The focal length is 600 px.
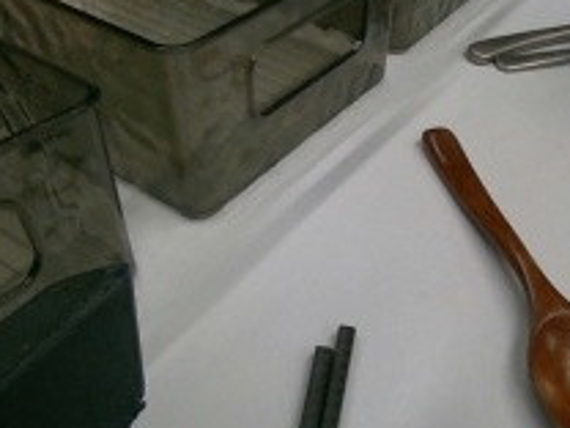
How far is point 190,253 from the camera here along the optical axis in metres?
0.24

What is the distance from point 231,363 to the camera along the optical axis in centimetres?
20.4

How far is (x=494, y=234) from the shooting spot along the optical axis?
0.23 meters

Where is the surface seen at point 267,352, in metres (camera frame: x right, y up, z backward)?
(-0.006, -0.048, -0.206)

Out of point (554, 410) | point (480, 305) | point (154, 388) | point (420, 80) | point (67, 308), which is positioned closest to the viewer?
point (67, 308)

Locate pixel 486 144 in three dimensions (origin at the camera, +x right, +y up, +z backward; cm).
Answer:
(10.1, 3.5, -29.1)

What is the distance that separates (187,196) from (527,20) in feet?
0.90

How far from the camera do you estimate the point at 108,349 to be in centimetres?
8.4

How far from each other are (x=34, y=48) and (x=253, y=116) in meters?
0.09

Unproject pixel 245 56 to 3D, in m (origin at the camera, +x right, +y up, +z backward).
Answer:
(-0.014, 0.057, -0.225)

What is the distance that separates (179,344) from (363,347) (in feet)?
0.21

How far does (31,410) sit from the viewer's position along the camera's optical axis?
0.225 ft

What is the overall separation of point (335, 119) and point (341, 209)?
6.6cm

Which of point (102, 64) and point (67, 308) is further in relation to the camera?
point (102, 64)

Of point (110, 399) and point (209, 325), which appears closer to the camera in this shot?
point (110, 399)

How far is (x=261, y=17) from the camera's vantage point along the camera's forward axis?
22.2cm

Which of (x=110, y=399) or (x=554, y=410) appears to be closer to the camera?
(x=110, y=399)

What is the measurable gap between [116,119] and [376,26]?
5.37 inches

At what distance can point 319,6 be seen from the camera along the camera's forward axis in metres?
0.25

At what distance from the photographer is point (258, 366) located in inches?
7.98

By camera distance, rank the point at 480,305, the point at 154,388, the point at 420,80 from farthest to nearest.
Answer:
the point at 420,80
the point at 480,305
the point at 154,388

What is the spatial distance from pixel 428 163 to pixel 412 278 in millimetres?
74

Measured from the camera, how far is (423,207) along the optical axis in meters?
0.26
